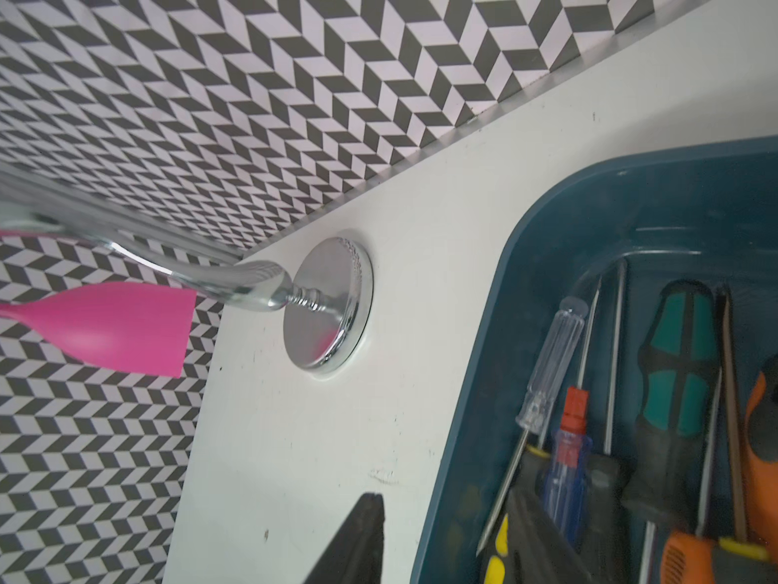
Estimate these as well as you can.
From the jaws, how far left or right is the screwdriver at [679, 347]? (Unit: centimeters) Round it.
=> Right by 10 centimeters.
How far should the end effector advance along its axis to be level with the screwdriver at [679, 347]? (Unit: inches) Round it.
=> 2 inches.
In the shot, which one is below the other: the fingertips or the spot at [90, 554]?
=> The spot at [90, 554].
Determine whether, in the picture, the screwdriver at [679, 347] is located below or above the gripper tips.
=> Above.
